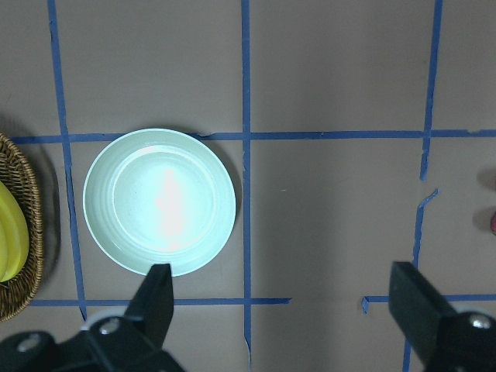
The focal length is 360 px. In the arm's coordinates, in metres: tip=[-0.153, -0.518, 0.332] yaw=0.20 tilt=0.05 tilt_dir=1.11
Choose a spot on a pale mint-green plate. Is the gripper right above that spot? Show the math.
Pale mint-green plate: at (159, 201)
Spot straight below the gripper: (261, 172)
Offset right in the image ≈ -0.136 m
Offset up in the image ≈ -0.035 m
Image right, in the arm's axes = (cos(yaw), sin(yaw)) = (cos(0.20), sin(0.20)) = (0.980, 0.199)
Image up, in the arm's axes = (-sin(yaw), cos(yaw)) = (-0.199, 0.980)
Move = offset right × image right + offset up × image up = -0.136 × (0.980, 0.199) + (-0.035) × (-0.199, 0.980) = (-0.126, -0.061) m
New position = tip + move = (-0.153, -0.518) + (-0.126, -0.061) = (-0.279, -0.579) m
Distance to move = √((-0.126)² + (-0.061)²) = 0.140 m
Lined up (within 0.02 m)? 0.140 ≥ 0.02, so no
